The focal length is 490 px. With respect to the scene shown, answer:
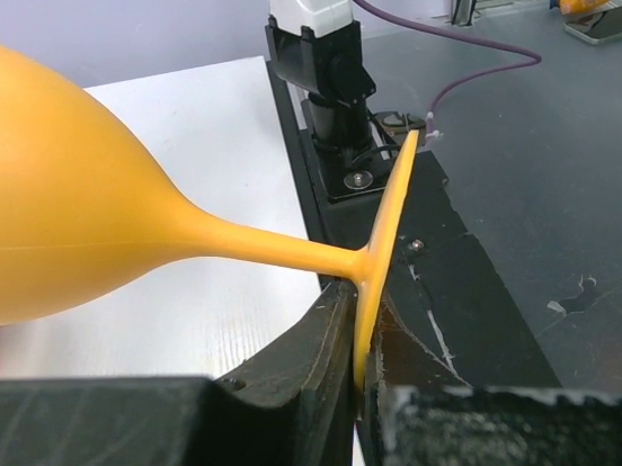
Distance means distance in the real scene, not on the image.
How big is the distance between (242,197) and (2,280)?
408mm

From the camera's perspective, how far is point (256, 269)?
45.5cm

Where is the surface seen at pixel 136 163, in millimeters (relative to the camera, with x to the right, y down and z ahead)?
(-44, -18, 133)

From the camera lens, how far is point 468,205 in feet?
1.531

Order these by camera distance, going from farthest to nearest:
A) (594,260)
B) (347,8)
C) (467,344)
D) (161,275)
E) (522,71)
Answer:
(522,71) → (161,275) → (347,8) → (594,260) → (467,344)

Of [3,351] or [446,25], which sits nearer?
[3,351]

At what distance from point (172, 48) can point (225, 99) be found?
163 millimetres

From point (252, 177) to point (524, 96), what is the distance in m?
0.352

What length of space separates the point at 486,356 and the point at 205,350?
0.220 m

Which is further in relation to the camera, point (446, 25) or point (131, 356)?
point (446, 25)

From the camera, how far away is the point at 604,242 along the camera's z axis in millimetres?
410

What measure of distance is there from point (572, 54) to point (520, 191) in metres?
0.317

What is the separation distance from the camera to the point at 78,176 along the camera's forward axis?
12.2 cm

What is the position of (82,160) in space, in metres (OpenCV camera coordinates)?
(-0.053, -0.017, 0.123)

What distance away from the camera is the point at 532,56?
0.651m

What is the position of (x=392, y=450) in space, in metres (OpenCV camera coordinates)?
(0.005, 0.014, 0.032)

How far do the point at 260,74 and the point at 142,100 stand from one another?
0.538ft

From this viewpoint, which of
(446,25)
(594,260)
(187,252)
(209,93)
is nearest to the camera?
(187,252)

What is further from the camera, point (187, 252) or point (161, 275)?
point (161, 275)

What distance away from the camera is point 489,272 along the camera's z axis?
40.4 cm

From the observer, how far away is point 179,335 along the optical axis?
41.7 centimetres

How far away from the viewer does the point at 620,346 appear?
33.9 cm

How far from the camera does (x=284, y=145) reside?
58.4 cm
